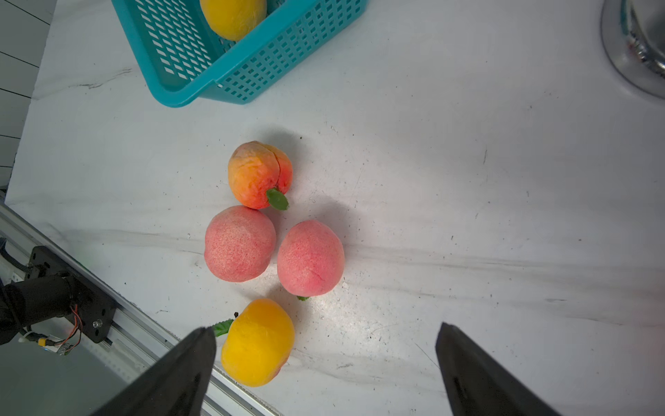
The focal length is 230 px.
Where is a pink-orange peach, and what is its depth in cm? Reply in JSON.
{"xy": [241, 237], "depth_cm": 23.7}
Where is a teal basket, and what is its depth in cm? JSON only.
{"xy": [192, 64], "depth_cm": 27.0}
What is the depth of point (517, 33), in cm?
23.5
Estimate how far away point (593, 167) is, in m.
0.220
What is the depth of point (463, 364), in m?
0.080
